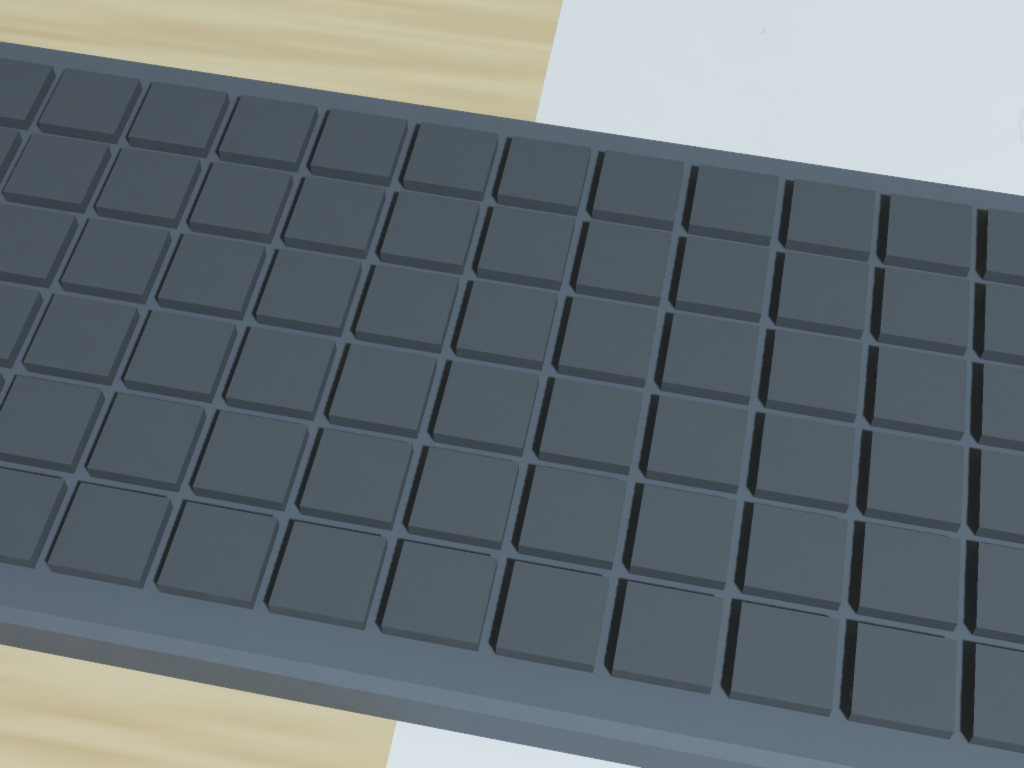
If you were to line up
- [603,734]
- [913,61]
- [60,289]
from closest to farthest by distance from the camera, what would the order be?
[603,734] → [60,289] → [913,61]

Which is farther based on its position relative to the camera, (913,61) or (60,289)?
(913,61)

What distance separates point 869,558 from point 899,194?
8.6 cm

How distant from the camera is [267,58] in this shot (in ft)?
1.144

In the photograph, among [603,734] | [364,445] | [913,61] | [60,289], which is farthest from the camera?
[913,61]

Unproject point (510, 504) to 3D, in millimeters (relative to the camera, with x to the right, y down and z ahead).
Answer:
(0, 21, 266)

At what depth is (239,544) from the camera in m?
0.259

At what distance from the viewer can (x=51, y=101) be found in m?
0.317

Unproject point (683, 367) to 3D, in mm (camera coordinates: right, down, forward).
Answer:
(31, -3, 281)

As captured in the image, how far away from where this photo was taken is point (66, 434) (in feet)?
0.889

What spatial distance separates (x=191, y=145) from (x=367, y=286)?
5.0 cm

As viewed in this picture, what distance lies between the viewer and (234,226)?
298 millimetres

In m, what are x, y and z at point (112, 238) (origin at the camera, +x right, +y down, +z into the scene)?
(-0.077, -0.028, 0.296)

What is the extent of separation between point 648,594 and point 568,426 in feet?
0.115

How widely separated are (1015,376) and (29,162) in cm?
19.4

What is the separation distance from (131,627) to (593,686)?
76 millimetres

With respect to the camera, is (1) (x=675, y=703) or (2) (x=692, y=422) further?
(2) (x=692, y=422)

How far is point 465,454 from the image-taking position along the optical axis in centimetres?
27.0

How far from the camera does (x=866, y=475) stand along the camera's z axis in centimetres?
27.2

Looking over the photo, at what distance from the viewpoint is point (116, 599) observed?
256 mm

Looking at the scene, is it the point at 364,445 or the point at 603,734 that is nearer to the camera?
the point at 603,734

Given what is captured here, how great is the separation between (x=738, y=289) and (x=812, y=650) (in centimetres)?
7.4

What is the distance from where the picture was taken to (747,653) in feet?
0.816
